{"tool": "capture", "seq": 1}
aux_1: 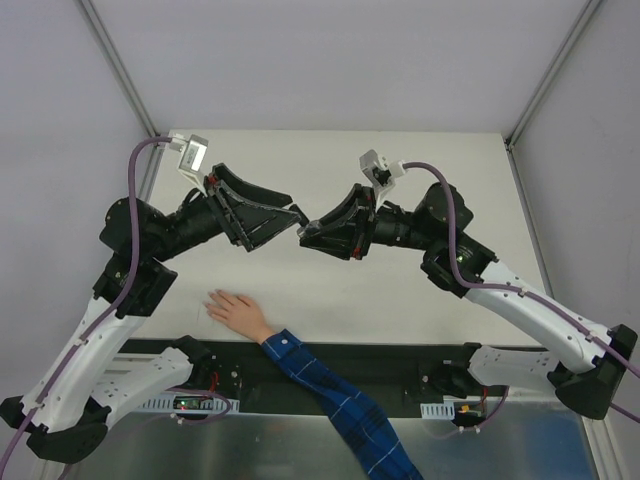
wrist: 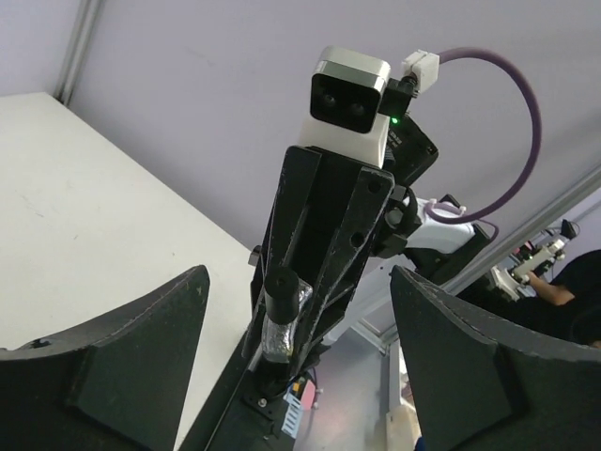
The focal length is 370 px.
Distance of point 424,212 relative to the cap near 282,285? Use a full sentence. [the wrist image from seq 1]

In the real scene, the cap near 282,285 and point 424,212 are separated by 33.1 cm, point to point.

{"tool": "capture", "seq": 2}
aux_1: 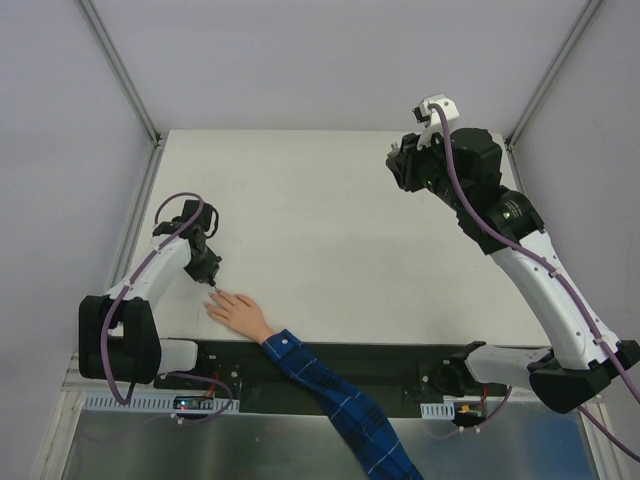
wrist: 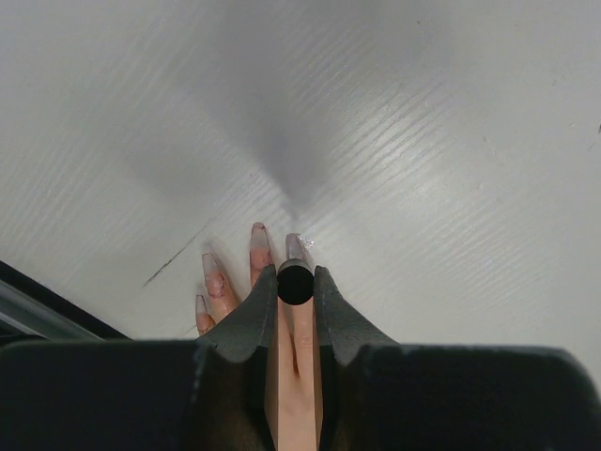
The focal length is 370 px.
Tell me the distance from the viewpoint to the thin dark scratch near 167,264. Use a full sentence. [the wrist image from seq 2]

From where the picture was taken, the thin dark scratch near 167,264 is about 19.6 cm away.

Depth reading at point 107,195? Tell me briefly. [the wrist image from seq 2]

In camera coordinates, point 107,195 has a depth of 17.5 cm.

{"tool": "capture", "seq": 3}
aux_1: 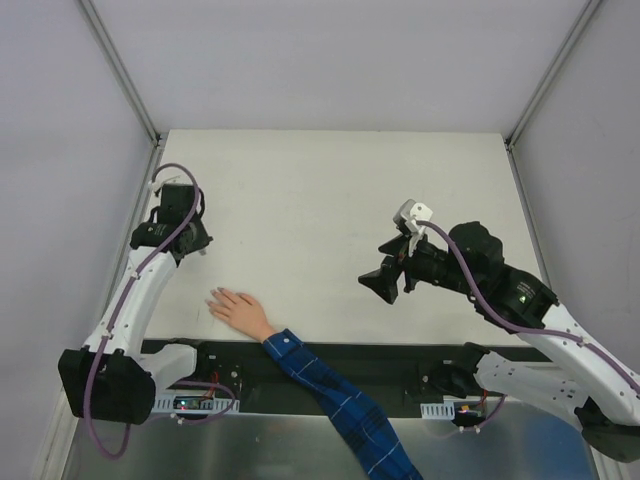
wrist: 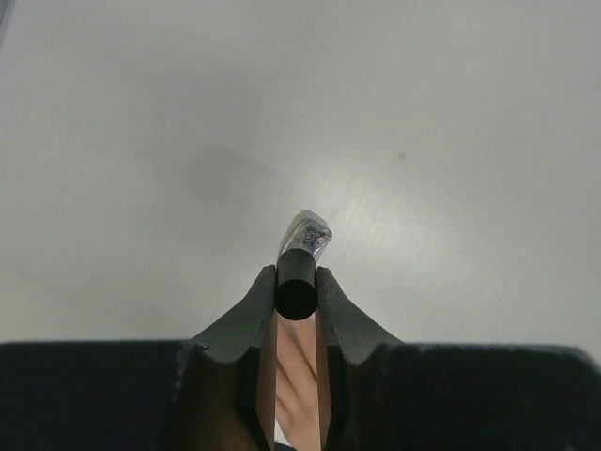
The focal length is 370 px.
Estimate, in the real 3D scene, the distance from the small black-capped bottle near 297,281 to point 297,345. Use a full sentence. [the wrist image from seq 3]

Going straight from the small black-capped bottle near 297,281 to point 297,345 covers 18.1 cm.

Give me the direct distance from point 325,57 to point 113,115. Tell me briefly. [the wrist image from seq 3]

Straight-line distance, point 325,57 to point 113,115: 15.8 cm.

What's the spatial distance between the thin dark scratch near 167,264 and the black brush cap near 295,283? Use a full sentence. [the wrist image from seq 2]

A straight line from the thin dark scratch near 167,264 to the black brush cap near 295,283 would be 8.8 cm long.

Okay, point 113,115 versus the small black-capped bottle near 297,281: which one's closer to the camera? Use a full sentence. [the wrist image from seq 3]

Of point 113,115 and the small black-capped bottle near 297,281, the camera is closer to the small black-capped bottle near 297,281.

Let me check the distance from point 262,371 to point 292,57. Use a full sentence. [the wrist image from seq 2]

The vector from point 262,371 to point 292,57 has a length of 11.9 cm.

